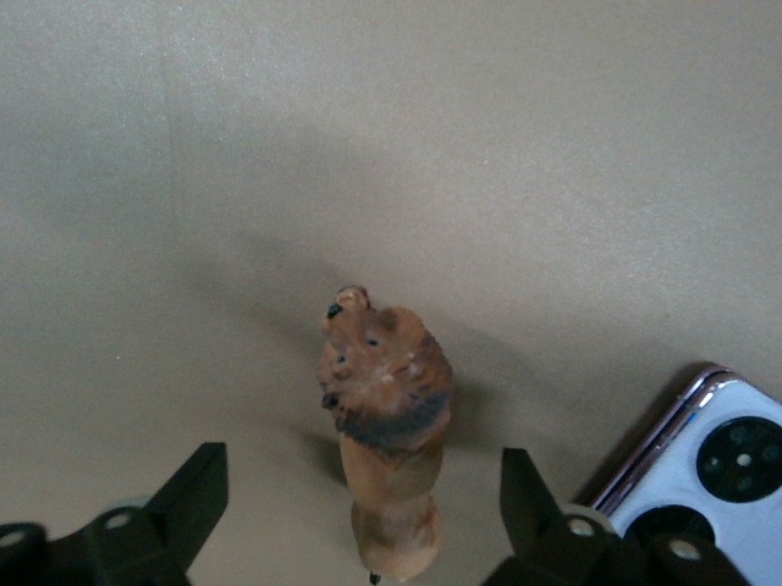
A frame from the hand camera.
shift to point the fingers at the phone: right 0.111 m / up 0.005 m
